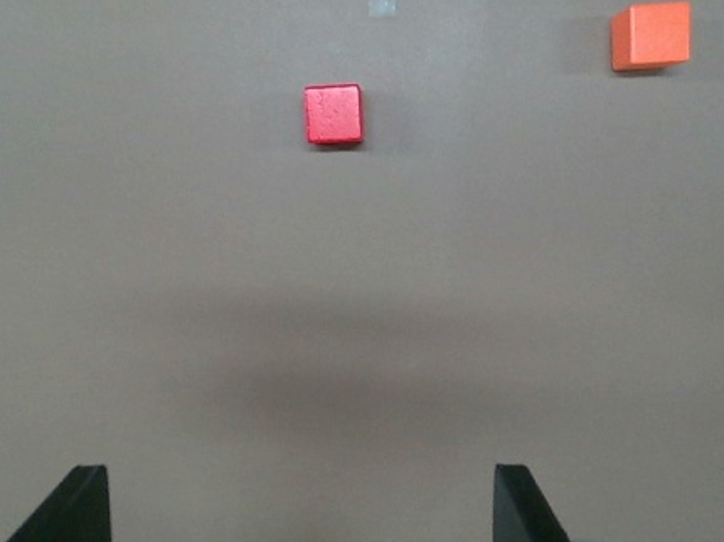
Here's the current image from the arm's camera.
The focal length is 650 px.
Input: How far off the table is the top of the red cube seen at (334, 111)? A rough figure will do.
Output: ~5 cm.
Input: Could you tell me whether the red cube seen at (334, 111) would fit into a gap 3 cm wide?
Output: No.
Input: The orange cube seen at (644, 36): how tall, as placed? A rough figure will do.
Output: ~5 cm.
